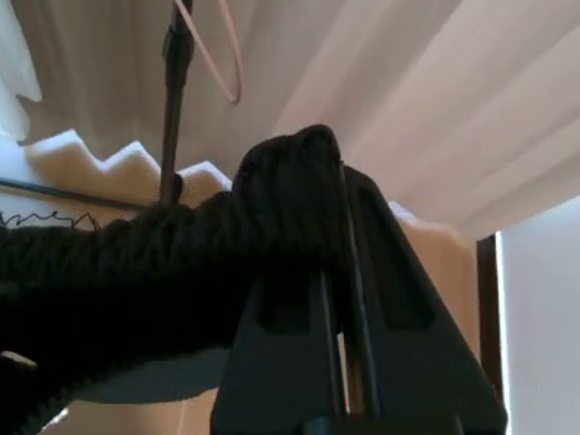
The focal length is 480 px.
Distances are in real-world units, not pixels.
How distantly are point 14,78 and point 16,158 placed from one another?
49.8 cm

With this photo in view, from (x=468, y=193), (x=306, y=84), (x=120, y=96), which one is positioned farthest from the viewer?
(x=468, y=193)

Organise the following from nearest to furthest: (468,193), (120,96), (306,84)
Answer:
(306,84) < (120,96) < (468,193)

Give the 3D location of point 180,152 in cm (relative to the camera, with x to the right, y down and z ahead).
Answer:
(-28.5, -17.0, 124.6)

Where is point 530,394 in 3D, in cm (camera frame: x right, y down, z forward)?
(61.1, 45.0, 122.8)

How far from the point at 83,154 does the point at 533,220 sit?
1261 millimetres

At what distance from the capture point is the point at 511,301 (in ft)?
4.44

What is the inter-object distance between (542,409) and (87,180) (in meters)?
1.30

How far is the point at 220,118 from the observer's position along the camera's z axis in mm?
1089

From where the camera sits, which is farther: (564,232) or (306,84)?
(564,232)

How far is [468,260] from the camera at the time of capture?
1556 mm

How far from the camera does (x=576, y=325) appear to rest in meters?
1.13

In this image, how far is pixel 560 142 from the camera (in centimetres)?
101.1

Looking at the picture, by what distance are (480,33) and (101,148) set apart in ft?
3.07

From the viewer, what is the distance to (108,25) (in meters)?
0.84

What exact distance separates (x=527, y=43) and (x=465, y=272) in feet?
3.03

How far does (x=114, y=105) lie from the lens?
1.09m

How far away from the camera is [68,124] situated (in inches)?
45.97

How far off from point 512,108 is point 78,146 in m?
1.09

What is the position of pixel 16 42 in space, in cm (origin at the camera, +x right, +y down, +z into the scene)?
(-45.8, -29.5, 78.8)

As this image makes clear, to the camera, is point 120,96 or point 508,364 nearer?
point 120,96

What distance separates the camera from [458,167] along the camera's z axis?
3.813 feet

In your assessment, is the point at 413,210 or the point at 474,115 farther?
the point at 413,210
